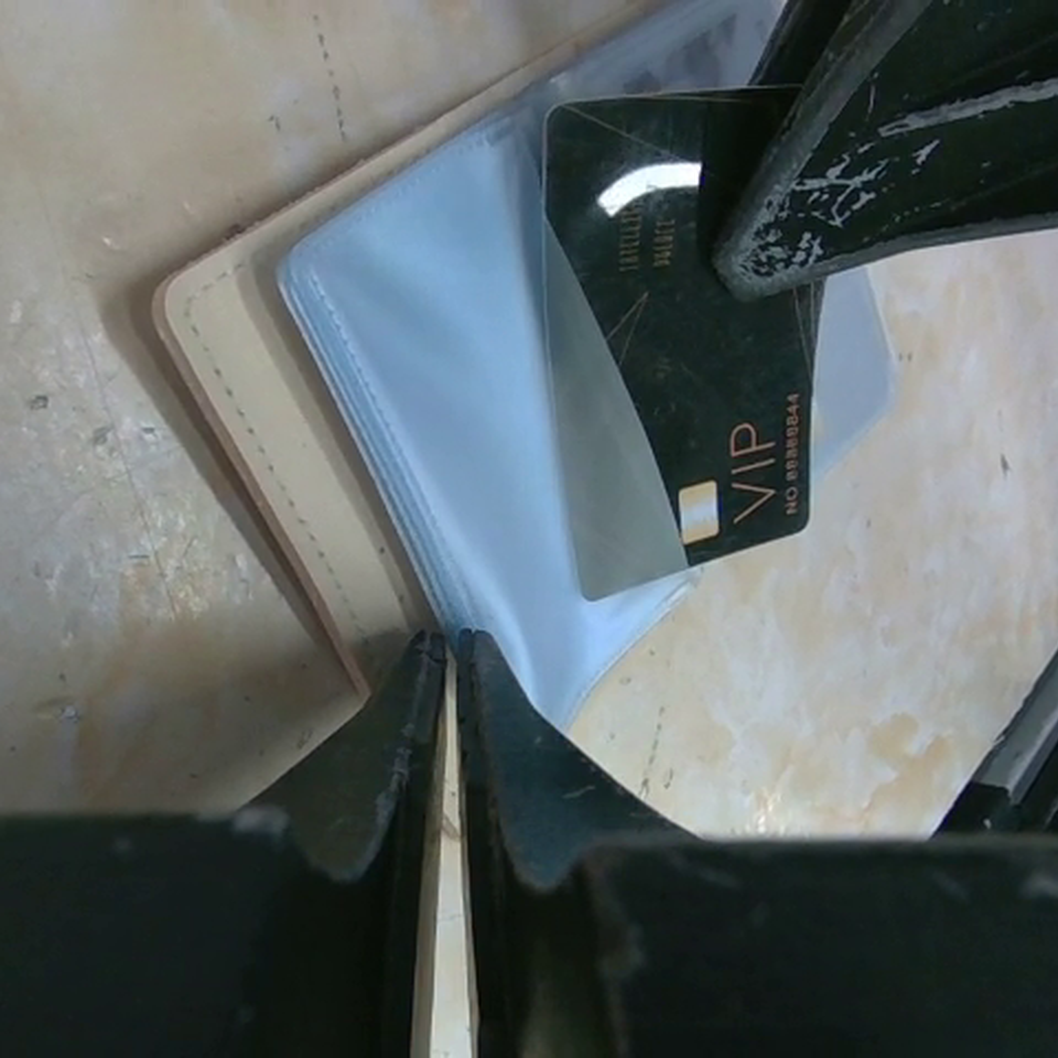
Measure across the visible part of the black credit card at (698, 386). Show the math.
Actual size: about 8.3 cm
Edge pixels: (663, 96), (719, 555)
Size in the image = sqrt((719 - 663)^2 + (555 - 96)^2) = 462 px
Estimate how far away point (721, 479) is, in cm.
17.8
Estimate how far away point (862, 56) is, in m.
0.123
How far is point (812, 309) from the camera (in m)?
0.170
